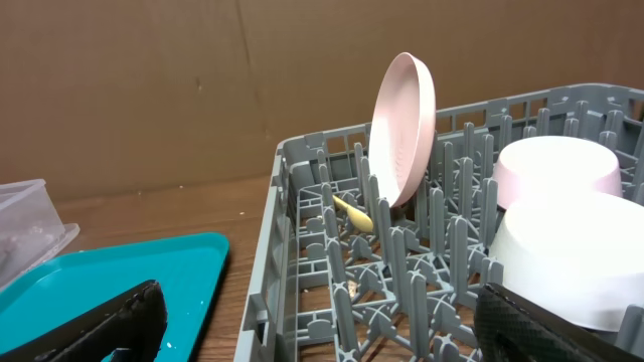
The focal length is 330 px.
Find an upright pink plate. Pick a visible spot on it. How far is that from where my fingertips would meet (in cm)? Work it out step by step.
Where the fingertips would meet: at (318, 299), depth ≈ 9.5 cm
Upright pink plate: at (404, 127), depth ≈ 41.4 cm
Forward = object depth - fingertip depth = 41.4 - 9.5 = 31.9 cm
Right of the fingertips ≈ 10.8 cm
Down from the fingertips ≈ -10.2 cm
Straight-line distance = √(forward² + right² + down²) = √(31.9² + 10.8² + (-10.2)²) = 35.2 cm
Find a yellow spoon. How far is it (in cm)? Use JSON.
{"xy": [351, 213], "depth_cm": 34.7}
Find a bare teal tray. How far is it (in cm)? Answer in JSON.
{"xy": [111, 277], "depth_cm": 43.2}
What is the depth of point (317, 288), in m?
0.35
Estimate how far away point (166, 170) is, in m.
0.67
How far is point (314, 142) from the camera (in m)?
0.50
